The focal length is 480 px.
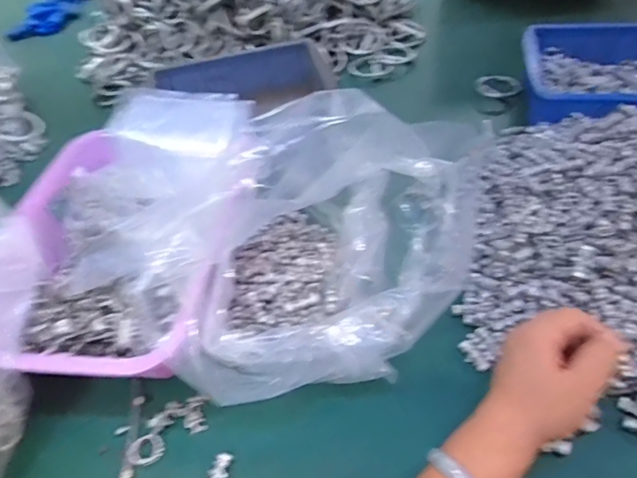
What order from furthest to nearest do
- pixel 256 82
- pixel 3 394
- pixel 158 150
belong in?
pixel 256 82
pixel 158 150
pixel 3 394

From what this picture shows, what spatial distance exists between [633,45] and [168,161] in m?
0.63

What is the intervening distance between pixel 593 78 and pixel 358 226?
0.43 m

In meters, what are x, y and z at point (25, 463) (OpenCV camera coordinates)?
(-0.242, 0.186, 0.404)

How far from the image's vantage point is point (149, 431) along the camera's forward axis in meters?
0.41

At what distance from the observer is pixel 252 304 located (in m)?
0.44

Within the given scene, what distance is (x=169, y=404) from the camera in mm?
422

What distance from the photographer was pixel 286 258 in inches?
18.47

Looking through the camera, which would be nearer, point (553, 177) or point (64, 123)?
point (553, 177)

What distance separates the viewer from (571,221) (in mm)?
433

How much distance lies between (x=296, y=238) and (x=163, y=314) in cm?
15.6

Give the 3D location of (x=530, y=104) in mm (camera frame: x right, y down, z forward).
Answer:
(273, -172, 607)

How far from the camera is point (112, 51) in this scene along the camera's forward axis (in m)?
0.80

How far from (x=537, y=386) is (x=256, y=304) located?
0.24 m

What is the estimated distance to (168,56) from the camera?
0.78 meters

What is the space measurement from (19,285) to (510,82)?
0.64 m

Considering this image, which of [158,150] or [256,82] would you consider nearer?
[158,150]

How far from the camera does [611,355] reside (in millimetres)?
311

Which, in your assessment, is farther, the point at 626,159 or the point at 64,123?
the point at 64,123

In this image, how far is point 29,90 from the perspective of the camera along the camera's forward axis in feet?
3.21

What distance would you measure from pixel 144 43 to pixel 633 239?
0.76 m

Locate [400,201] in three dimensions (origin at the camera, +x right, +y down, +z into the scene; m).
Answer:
(0.083, -0.038, 0.481)

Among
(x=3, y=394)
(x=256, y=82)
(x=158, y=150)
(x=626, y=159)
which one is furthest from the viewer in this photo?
(x=256, y=82)
